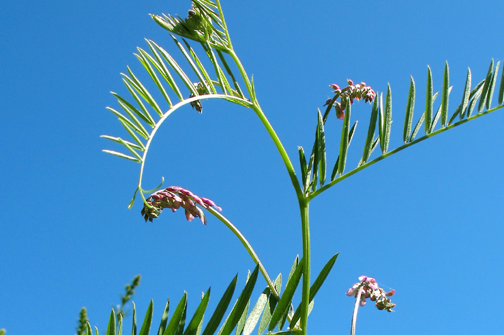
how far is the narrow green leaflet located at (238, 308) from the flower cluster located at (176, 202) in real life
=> Best guess: 3.9 cm.
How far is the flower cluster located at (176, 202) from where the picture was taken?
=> The depth is 19.6 cm.
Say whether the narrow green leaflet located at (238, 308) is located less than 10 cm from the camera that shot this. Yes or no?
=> no
